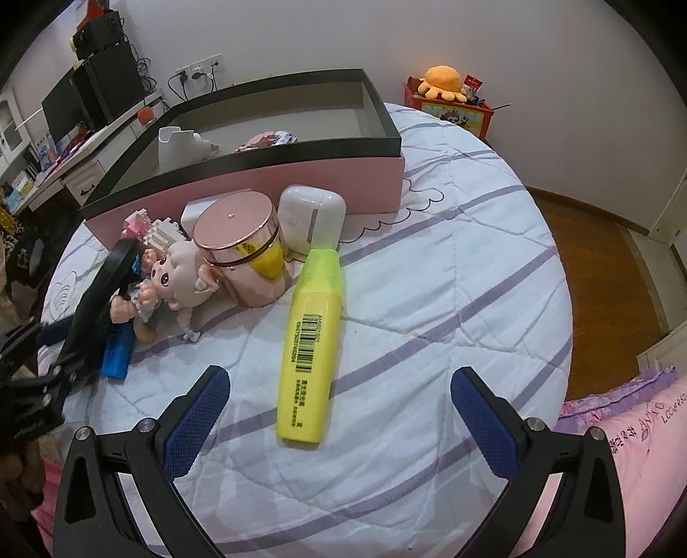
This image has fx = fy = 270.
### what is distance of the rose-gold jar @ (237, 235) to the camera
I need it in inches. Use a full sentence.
The camera is separated from the rose-gold jar @ (237, 235) by 4.5 in.

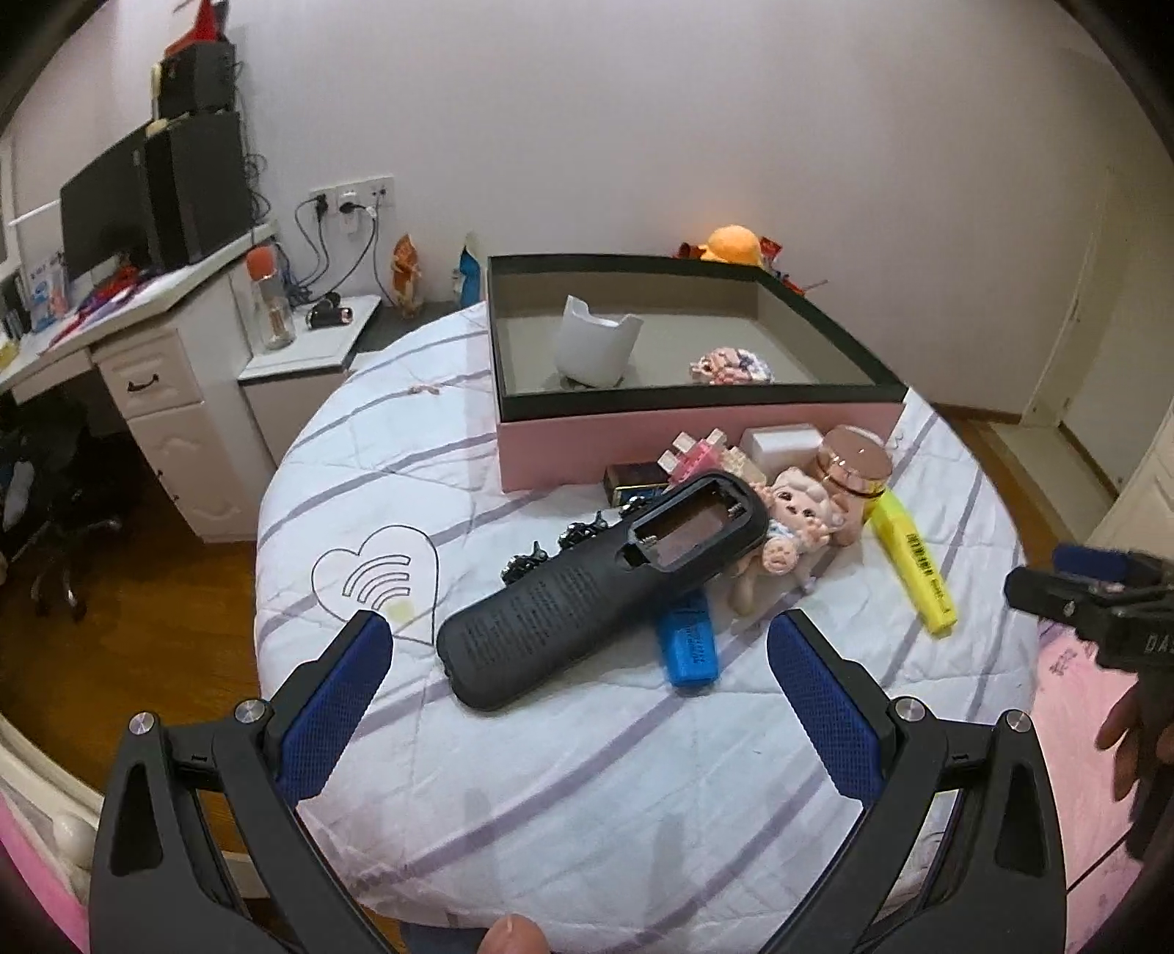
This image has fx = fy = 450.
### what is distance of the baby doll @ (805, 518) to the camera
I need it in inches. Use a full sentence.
The camera is separated from the baby doll @ (805, 518) by 7.7 in.

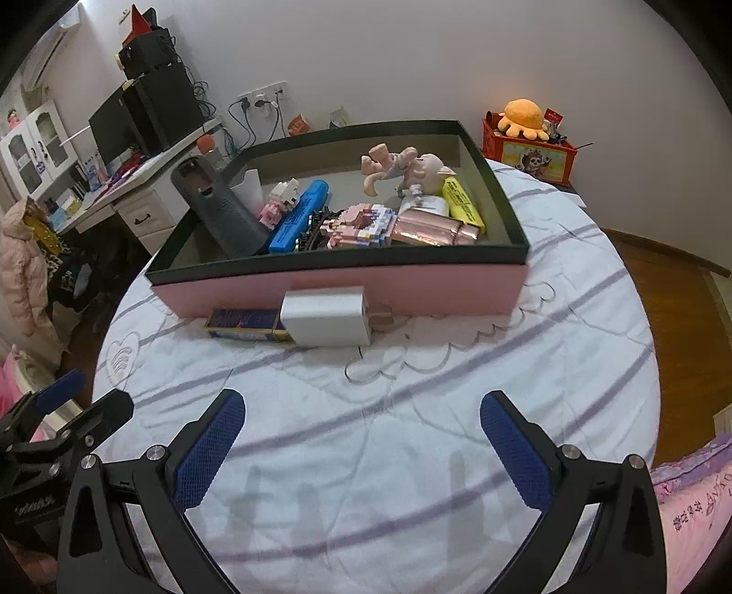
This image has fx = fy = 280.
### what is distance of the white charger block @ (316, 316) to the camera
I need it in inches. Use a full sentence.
The camera is separated from the white charger block @ (316, 316) by 6.3 in.

